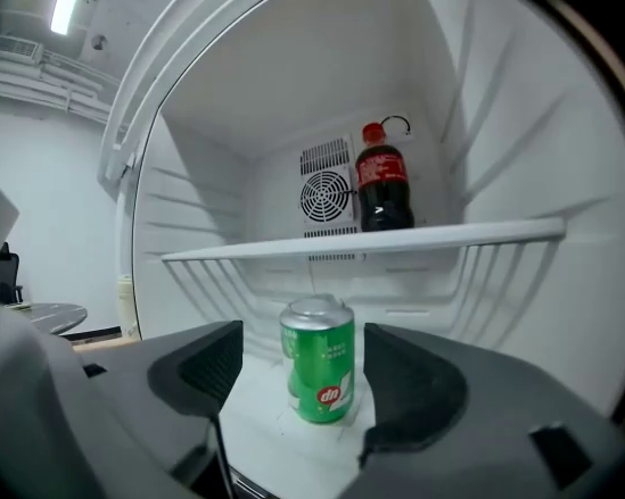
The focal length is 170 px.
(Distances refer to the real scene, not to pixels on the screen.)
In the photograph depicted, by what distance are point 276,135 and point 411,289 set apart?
34.2 centimetres

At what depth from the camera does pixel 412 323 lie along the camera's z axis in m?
0.213

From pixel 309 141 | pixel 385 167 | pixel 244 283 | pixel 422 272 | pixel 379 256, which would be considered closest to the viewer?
pixel 385 167

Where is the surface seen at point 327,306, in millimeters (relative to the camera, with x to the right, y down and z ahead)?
(12, 47, 138)

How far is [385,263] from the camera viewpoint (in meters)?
0.233

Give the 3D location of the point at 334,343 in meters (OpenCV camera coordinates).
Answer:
(0.017, 0.072, 0.122)

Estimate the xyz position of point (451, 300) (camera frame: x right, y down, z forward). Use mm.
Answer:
(182, 68, 188)

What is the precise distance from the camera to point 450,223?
169 mm

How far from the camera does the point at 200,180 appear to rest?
0.245 meters

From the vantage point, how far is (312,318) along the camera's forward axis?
0.128 meters

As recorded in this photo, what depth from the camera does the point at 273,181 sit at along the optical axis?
0.314 metres

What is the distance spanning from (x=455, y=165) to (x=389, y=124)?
12.9 centimetres

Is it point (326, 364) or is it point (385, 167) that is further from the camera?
point (385, 167)

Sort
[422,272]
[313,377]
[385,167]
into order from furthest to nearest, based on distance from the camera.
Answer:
[422,272] → [385,167] → [313,377]

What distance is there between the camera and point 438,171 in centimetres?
17.5

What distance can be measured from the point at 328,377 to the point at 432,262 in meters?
0.187

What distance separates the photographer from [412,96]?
0.568 ft

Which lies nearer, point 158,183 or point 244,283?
point 158,183

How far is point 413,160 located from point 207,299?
14.67 inches

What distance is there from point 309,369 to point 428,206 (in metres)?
0.217

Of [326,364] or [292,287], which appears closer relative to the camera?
[326,364]

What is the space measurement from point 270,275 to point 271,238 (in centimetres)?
7.1

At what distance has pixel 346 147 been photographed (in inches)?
9.63
